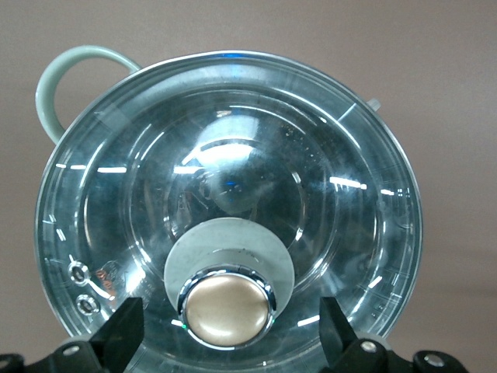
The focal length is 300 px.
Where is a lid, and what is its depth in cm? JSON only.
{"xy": [241, 136], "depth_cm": 19.5}
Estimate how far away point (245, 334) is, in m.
0.136
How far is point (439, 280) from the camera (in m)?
0.355
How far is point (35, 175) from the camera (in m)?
0.308
